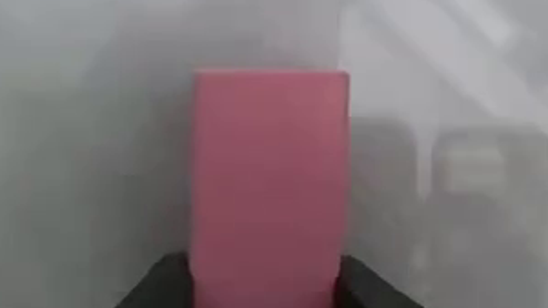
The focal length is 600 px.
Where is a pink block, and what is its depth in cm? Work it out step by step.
Location: (268, 112)
Endpoints: (195, 286), (332, 289)
Apparent size = √((332 - 195)² + (289 - 286)²) = 137 px
Actual size ≈ 2.1 cm
Distance from the camera = focal length × actual size / apparent size = 600 × 2.1 / 137 = 9.2 cm
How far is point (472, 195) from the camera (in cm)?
11.6
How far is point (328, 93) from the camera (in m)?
0.091
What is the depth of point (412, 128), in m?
0.114
